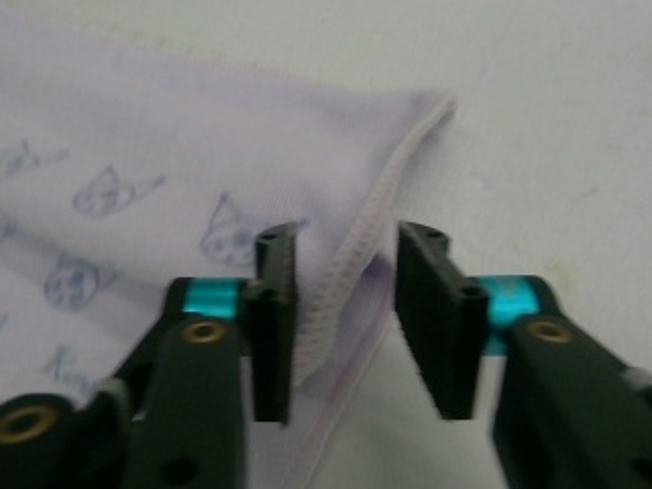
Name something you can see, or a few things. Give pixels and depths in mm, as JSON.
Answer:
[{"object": "lilac cloth", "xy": [74, 131], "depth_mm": 182}]

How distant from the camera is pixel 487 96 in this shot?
173 millimetres

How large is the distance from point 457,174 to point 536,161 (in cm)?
2.7

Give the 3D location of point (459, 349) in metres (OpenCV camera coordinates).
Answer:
(0.022, 0.017, 0.073)

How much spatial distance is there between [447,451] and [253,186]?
3.91 inches

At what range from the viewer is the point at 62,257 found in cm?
15.3

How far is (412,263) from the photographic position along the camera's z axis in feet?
0.303

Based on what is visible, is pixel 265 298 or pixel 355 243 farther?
pixel 355 243

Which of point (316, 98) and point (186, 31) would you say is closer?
point (316, 98)

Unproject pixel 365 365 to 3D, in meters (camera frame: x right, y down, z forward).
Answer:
(0.010, 0.031, 0.113)

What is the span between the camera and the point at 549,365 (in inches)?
2.44

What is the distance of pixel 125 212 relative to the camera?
0.515ft

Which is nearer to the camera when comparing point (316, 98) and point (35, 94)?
point (316, 98)

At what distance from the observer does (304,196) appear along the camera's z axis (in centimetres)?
14.2

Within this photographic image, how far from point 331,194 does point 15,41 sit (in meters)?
0.205

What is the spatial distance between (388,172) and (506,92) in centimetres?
7.3

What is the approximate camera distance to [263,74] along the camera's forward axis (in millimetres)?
189

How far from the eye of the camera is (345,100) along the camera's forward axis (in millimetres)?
172
